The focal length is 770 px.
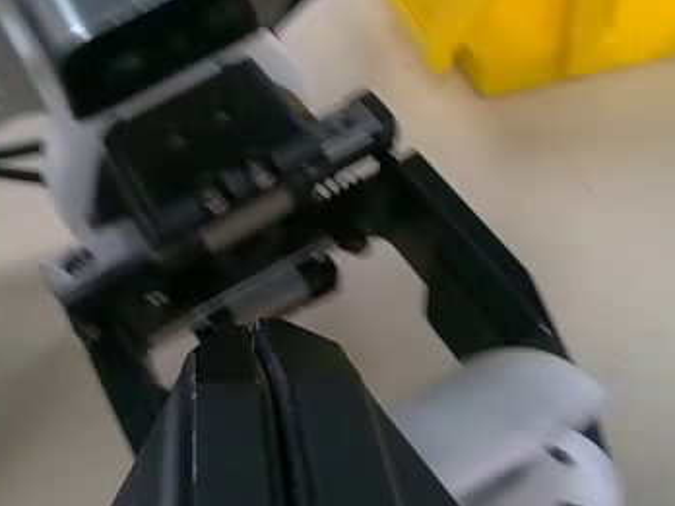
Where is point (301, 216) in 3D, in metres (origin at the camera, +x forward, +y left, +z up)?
(0.163, 0.008, 0.008)

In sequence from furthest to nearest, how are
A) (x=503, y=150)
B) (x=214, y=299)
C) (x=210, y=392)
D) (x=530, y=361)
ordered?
1. (x=503, y=150)
2. (x=214, y=299)
3. (x=530, y=361)
4. (x=210, y=392)

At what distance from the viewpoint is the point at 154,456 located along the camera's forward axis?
67 mm

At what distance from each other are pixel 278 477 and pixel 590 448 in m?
0.072

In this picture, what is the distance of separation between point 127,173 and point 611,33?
0.231 meters

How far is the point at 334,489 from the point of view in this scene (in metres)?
0.063

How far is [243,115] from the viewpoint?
159mm

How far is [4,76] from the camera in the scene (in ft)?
0.650

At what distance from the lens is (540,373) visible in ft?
0.411

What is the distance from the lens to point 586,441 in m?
0.123

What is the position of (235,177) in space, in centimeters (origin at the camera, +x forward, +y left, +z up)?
(15.1, 2.0, 1.5)

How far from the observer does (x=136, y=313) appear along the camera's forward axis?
15.2cm

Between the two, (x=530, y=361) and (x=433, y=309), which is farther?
(x=433, y=309)

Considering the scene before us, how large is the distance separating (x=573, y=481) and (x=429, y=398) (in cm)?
2.4

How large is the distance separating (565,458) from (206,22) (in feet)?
0.286

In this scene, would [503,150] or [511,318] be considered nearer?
[511,318]

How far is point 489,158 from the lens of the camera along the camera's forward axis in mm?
295

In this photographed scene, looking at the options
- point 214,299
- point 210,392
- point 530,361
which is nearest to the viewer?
point 210,392

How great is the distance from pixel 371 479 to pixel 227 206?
3.56 inches

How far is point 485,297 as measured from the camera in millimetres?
149

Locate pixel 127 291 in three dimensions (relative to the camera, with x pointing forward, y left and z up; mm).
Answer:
(148, 42, -8)

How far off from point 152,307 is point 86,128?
0.042 metres
